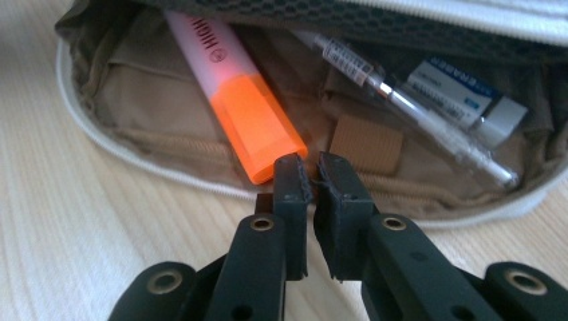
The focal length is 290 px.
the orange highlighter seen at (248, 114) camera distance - 118 millimeters
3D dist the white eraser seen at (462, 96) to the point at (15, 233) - 189 millimeters
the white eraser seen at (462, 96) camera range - 113 millimeters
